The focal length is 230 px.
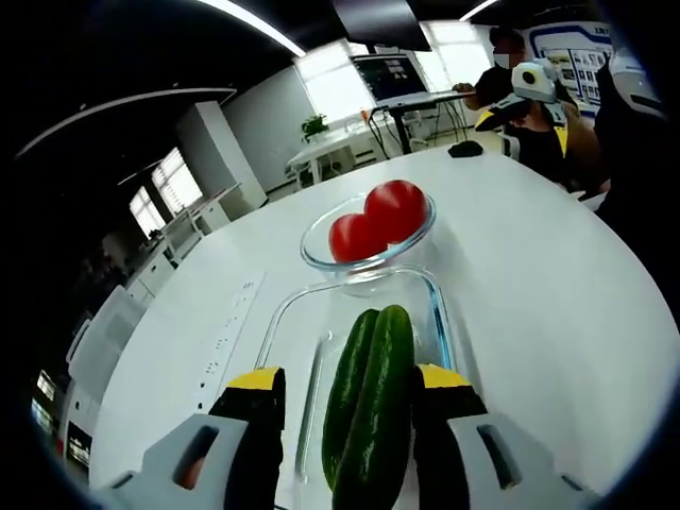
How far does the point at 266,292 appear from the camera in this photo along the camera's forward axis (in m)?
0.343

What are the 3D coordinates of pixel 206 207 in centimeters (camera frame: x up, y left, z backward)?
(62.9, 176.3, -237.0)

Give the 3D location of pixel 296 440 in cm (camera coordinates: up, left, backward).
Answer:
(-15.9, 4.4, -14.4)

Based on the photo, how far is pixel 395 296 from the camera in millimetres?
237

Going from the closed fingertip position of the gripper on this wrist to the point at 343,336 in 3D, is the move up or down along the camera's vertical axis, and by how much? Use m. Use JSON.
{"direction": "down", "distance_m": 0.031}

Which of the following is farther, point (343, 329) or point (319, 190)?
point (319, 190)

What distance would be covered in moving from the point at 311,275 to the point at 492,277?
9.61 inches

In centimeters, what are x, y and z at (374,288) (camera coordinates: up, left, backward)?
(-3.6, -3.2, -26.1)

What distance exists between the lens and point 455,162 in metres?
0.475

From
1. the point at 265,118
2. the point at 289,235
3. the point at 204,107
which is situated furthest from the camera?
the point at 265,118

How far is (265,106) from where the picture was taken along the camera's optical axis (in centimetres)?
363.7

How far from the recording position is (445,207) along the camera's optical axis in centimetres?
33.6

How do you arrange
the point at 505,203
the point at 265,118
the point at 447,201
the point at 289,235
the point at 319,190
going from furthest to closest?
1. the point at 265,118
2. the point at 319,190
3. the point at 289,235
4. the point at 447,201
5. the point at 505,203

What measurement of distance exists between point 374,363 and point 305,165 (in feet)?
8.015

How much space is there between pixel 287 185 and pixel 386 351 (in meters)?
4.863

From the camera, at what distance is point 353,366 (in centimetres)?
11.2

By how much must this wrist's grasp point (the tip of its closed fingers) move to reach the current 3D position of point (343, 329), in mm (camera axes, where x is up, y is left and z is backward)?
(-26, 1, -105)

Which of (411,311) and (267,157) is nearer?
(411,311)

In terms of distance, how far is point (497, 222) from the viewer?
258 mm

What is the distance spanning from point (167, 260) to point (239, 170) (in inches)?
92.98

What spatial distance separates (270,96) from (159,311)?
4696 mm

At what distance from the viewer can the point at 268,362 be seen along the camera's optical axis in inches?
8.94

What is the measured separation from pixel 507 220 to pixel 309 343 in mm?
304

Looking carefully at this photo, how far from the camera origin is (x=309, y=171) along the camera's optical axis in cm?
229.9

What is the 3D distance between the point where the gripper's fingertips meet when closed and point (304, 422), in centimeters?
10.8

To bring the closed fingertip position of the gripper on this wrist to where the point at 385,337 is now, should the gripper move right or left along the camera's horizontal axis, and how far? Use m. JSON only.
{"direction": "right", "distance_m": 0.023}

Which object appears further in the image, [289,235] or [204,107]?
[204,107]
